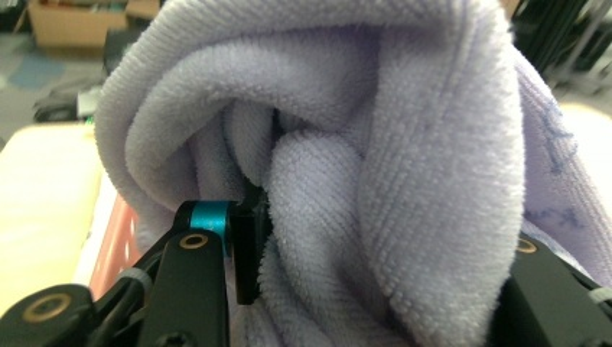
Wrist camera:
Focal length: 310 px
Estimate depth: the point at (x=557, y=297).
5.6 centimetres
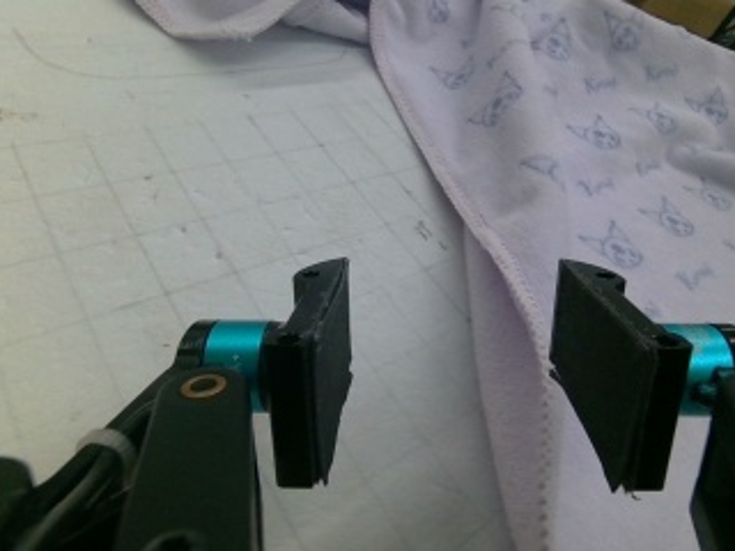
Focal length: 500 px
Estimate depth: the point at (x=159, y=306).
13.9 centimetres
